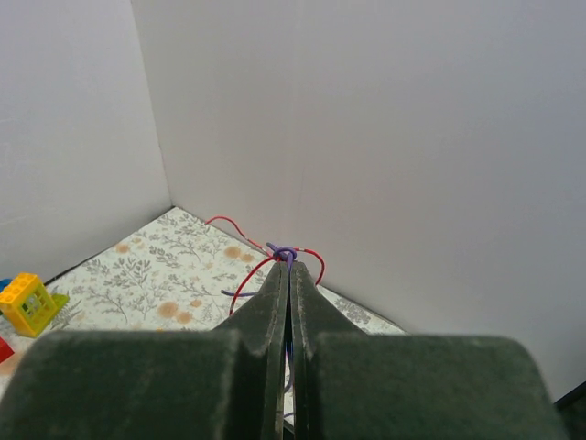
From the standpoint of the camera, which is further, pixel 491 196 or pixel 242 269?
pixel 242 269

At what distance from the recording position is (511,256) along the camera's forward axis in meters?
0.52

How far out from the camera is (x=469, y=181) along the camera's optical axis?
0.50 metres

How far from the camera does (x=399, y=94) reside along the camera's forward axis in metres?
0.49

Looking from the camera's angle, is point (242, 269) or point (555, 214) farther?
point (242, 269)

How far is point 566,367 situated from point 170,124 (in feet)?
2.87

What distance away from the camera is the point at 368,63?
1.595 feet

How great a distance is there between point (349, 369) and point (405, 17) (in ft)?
1.64

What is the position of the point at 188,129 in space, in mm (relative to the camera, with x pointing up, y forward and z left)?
(204, 778, 228)

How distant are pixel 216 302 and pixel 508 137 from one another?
58.6 centimetres

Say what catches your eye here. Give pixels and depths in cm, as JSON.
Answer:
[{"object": "yellow block", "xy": [27, 301], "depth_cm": 61.9}]

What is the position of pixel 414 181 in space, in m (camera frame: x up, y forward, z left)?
(0.065, 0.542, -0.182)

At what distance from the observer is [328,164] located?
0.61m

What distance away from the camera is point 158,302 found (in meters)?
0.73

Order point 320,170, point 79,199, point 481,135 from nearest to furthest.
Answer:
point 481,135, point 320,170, point 79,199

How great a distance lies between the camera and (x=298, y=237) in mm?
756

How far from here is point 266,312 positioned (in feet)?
0.30

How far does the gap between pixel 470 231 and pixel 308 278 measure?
48.8cm
